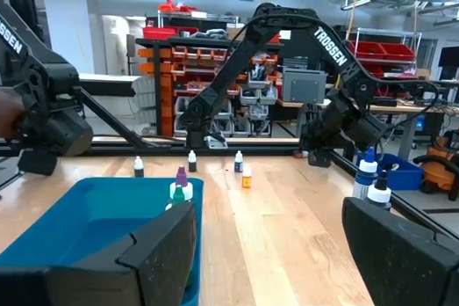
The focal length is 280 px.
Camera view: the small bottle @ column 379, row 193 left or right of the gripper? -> Right.
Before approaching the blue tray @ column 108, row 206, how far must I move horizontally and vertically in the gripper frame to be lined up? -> In gripper coordinates, pointing the fingers straight at the blue tray @ column 108, row 206 calls for a shift of 221 mm left and 166 mm down.
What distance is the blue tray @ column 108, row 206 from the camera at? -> I'd say 440 mm.
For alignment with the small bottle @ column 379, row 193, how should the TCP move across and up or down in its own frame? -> It's 168 mm right and 116 mm down in the gripper's frame.
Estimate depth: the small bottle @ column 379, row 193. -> It's roughly 372 mm from the lens.
